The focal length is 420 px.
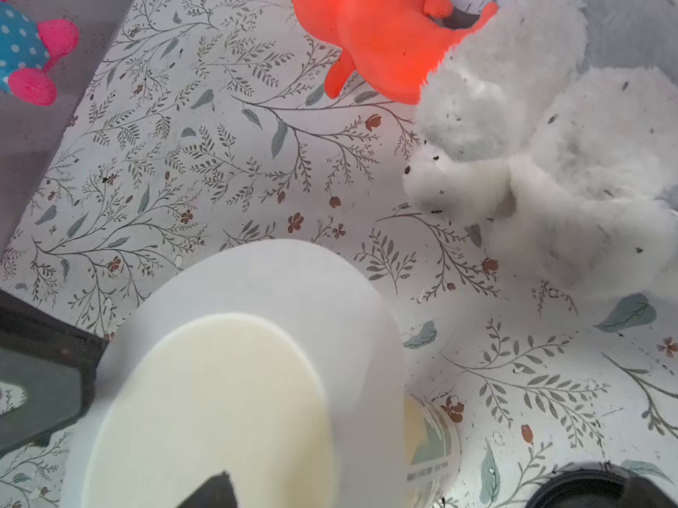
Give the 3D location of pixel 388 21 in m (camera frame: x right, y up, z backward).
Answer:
(0.038, 0.154, -0.302)

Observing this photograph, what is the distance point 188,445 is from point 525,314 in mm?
203

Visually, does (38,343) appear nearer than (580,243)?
Yes

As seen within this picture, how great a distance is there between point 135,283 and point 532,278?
37.0 cm

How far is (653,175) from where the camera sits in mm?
145

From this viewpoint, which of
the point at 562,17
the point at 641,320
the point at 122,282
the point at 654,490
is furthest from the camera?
the point at 122,282

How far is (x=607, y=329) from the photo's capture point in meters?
0.226

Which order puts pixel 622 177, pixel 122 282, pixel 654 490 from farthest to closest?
pixel 122 282 → pixel 622 177 → pixel 654 490

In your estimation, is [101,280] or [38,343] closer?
[38,343]

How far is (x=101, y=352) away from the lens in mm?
161

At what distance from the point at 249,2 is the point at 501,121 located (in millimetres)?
450

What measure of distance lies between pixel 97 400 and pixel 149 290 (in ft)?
0.982

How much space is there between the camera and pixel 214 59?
1.716ft

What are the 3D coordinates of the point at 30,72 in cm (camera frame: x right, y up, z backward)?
(-35.4, 20.0, -59.9)

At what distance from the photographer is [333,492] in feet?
0.351

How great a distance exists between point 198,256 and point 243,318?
299 mm

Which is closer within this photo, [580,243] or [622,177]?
[622,177]

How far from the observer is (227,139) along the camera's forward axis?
46.3cm

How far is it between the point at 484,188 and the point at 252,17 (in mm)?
396

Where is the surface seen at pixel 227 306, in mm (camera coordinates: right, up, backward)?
(-34, -16, -146)

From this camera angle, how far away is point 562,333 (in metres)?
0.239

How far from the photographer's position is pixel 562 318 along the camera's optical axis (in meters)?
0.241

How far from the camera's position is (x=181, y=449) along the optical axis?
0.136 meters
